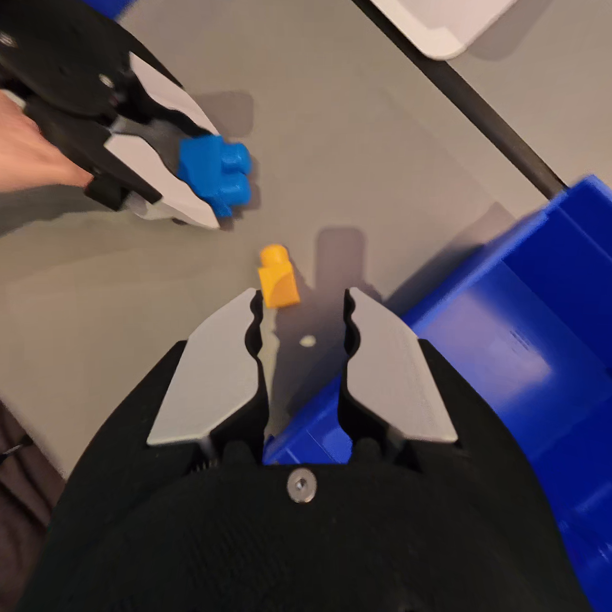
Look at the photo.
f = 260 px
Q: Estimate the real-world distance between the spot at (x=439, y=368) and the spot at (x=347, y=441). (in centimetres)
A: 22.0 centimetres
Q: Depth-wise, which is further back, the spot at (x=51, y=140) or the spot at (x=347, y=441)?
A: the spot at (x=347, y=441)
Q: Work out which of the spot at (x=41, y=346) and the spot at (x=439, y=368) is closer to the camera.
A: the spot at (x=439, y=368)
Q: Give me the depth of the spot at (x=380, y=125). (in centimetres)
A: 26.6 centimetres
